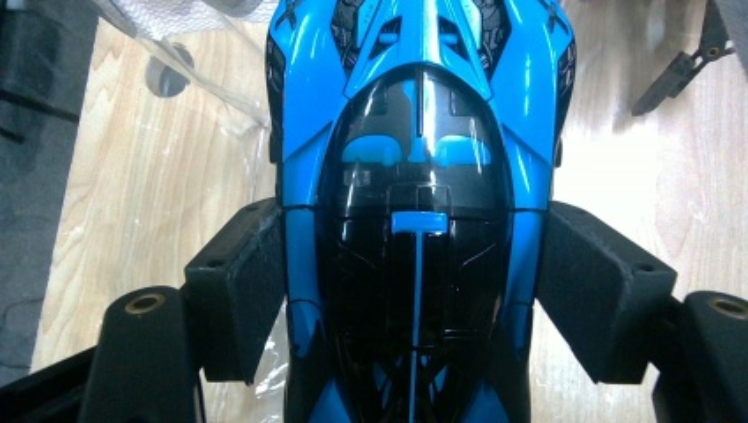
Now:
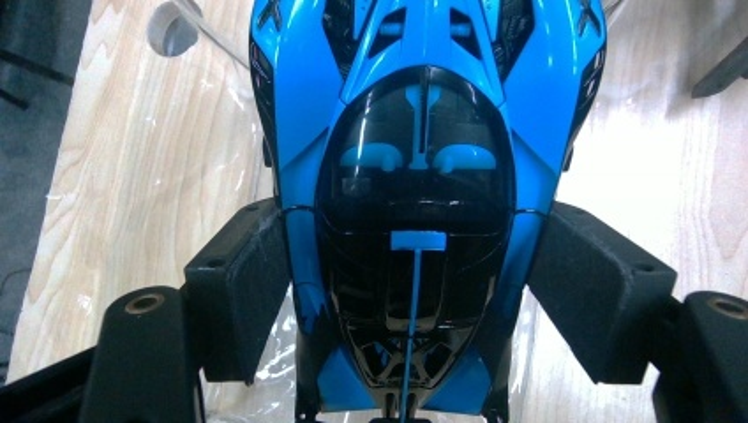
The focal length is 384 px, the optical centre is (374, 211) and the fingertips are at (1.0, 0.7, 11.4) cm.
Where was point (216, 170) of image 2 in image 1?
[213, 200]
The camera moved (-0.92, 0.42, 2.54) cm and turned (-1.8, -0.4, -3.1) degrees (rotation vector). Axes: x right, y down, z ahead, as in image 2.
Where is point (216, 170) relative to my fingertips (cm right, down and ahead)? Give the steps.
Match in image 1: (213, 200)
Lens distortion: small
Corrected for the turn = (213, 200) rotated by (1.8, 0.4, 3.1) degrees = (217, 179)
Parallax in y = 179 - 170 = 9 px, too small to triangulate
Depth ≈ 28.4 cm
Right of the camera = (x - centre x) × depth / focal length = (216 - 374) × 28.4 / 384 = -11.7 cm
Down from the camera = (y - centre y) × depth / focal length = (170 - 211) × 28.4 / 384 = -3.0 cm
Offset = (right, down, depth) - fingertips = (-11.7, -3.0, 28.4) - (1.0, 0.7, 11.4) = (-12.7, -3.7, 17.0) cm
Is that point where the fingertips would close? no
